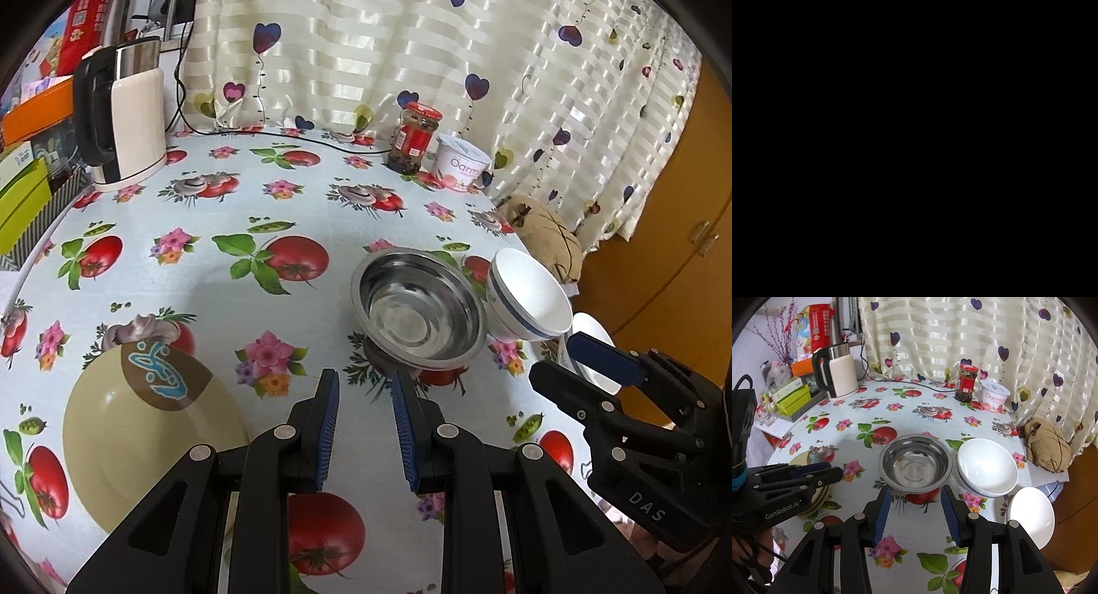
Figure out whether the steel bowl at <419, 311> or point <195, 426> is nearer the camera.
point <195, 426>
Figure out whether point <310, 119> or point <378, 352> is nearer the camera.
point <378, 352>
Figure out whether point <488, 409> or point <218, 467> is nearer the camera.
point <218, 467>
